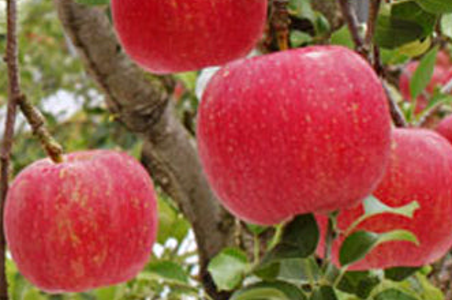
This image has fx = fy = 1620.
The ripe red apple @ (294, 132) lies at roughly 29.5 inches from the camera.
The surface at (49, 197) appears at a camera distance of 33.4 inches.
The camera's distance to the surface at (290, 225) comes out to 31.1 inches.
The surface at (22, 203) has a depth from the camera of 33.6 inches.
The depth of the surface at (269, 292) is 30.6 inches.
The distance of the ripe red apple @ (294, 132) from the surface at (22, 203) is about 7.0 inches.
